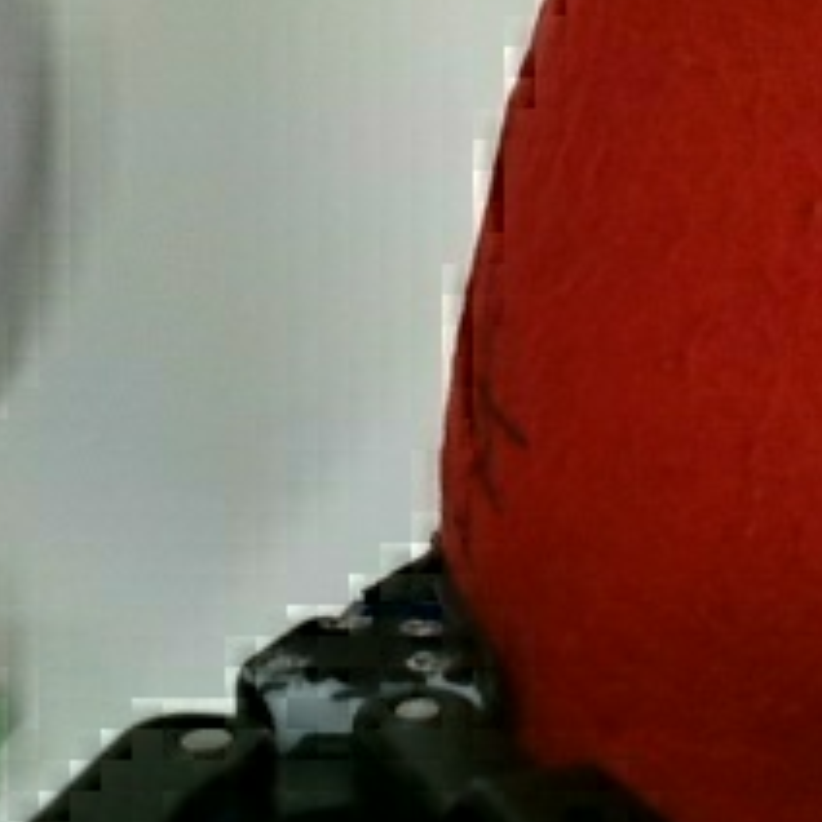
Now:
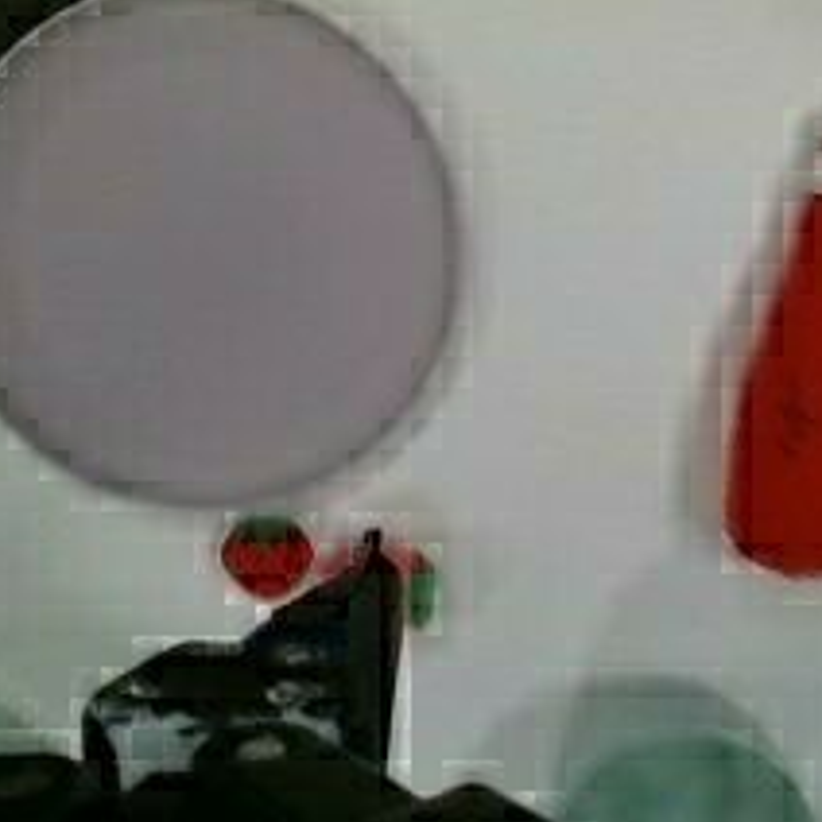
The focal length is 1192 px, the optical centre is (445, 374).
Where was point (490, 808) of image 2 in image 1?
on the gripper
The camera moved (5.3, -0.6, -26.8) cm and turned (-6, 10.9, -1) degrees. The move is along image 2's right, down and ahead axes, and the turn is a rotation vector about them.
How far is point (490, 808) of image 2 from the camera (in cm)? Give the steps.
Same point in image 1: it moves with the camera, so can't triangulate
Estimated depth ≈ 8.4 cm
